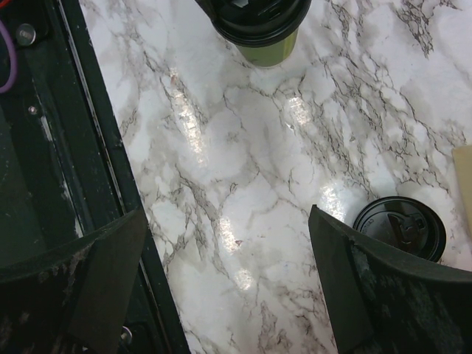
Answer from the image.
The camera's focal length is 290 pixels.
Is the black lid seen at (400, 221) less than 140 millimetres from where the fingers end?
nope
